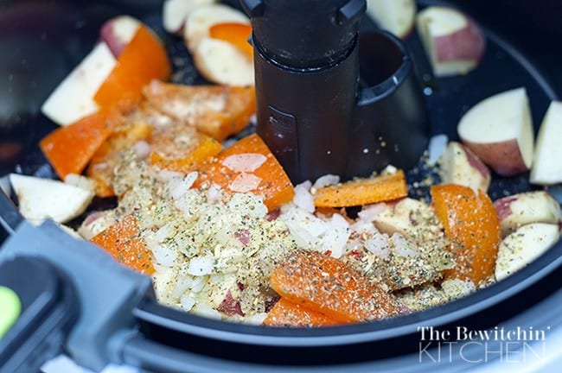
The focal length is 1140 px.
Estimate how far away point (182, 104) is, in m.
0.575
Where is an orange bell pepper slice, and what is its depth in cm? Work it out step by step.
Pixel: (469, 230)
Endpoints: (453, 184), (483, 280)
Span in the image = √((483 - 453)² + (280 - 184)²) = 101 px
Physical span ≈ 4.5 cm
Depth = focal length × physical span / span in the image = 1140 × 4.5 / 101 = 50.8 cm
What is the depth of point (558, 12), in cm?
57.3
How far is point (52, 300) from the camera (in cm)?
40.0
